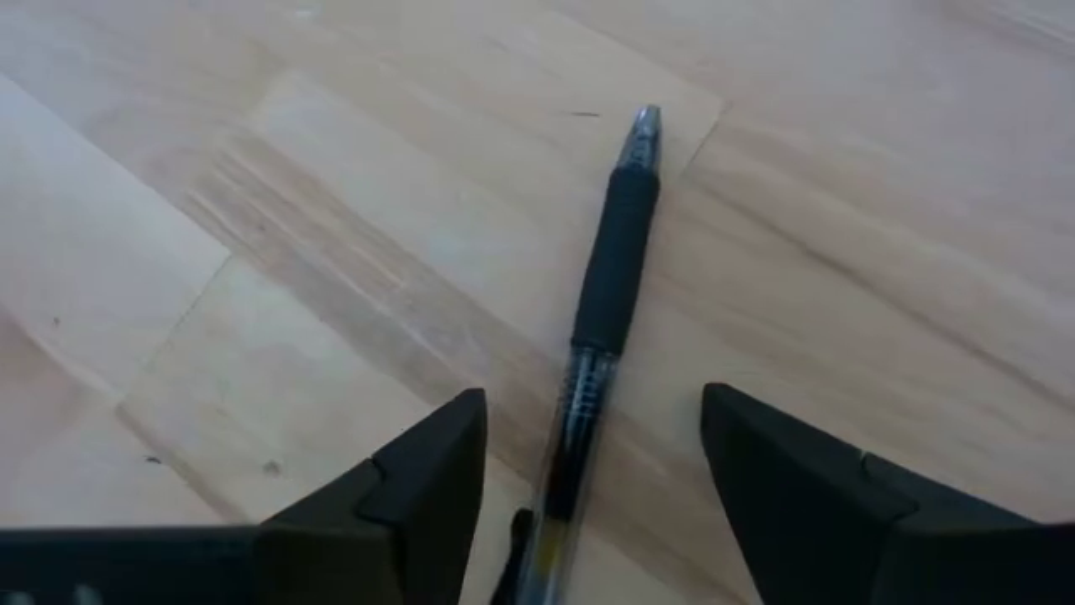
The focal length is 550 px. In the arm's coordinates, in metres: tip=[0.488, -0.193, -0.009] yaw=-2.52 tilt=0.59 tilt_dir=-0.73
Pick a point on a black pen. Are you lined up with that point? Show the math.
Black pen: at (597, 328)
Going straight down, the gripper lands at: (592, 403)
Error right in the picture ≈ 0.002 m
Error up in the picture ≈ 0.013 m
Picture right, in the arm's axes = (cos(yaw), sin(yaw)) = (cos(-2.52), sin(-2.52)) = (-0.813, -0.582)
Picture up, in the arm's axes = (-sin(yaw), cos(yaw)) = (0.582, -0.813)
Move = error right × picture right + error up × picture up = 0.002 × (-0.813, -0.582) + 0.013 × (0.582, -0.813) = (0.006, -0.012) m
Goal = tip + move = (0.488, -0.193) + (0.006, -0.012) = (0.494, -0.205) m
Length of the move = √(0.006² + (-0.012)²) = 0.013 m
Lined up (within 0.02 m)? 0.013 < 0.02, so yes
